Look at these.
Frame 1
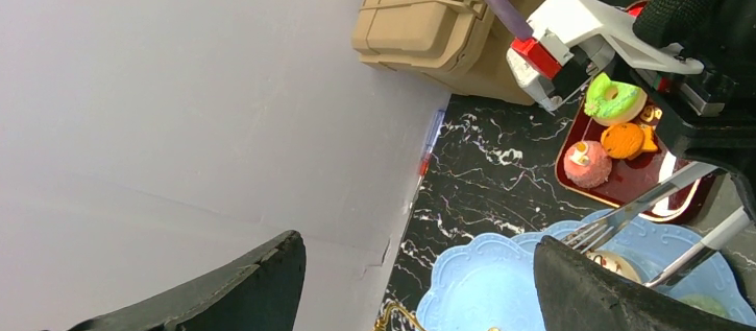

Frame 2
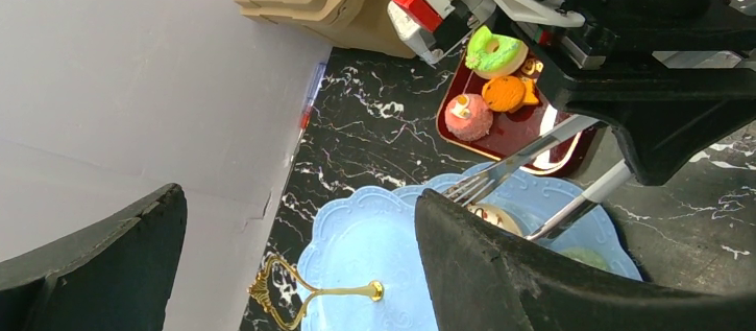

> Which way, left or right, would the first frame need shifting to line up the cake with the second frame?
Left
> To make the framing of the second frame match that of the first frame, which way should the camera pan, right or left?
Left
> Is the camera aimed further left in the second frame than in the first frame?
No
